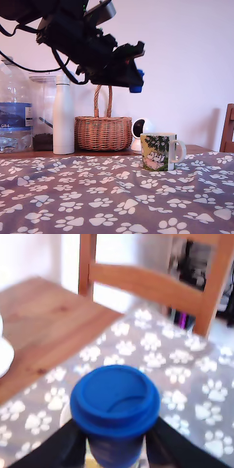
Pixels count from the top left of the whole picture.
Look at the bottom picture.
Need to know how much deeper the surface at (186, 351) is than the surface at (33, 415).
1) 3.6 inches
2) 7.6 inches
Answer: 1
Of the blue capsule located at (114, 407) and the surface at (77, 315), which has the smaller depth?
1) the blue capsule located at (114, 407)
2) the surface at (77, 315)
Answer: 1
I'd like the distance from the camera to the surface at (61, 387).
1) 14.4 inches
2) 7.5 inches
Answer: 1
Estimate the camera's range to the surface at (130, 250).
1) 34.0 inches
2) 48.1 inches
Answer: 1
